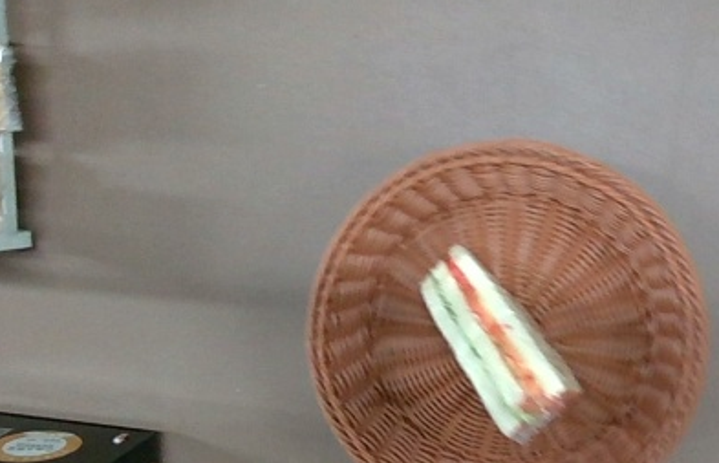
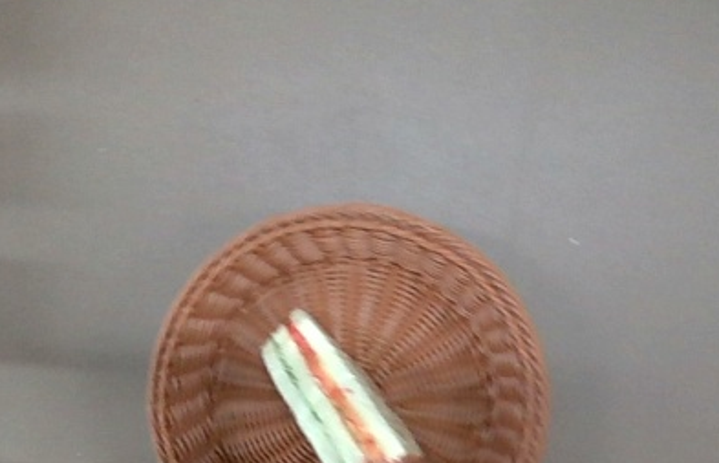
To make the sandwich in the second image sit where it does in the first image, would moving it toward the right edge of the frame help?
Yes

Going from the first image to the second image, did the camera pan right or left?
Right

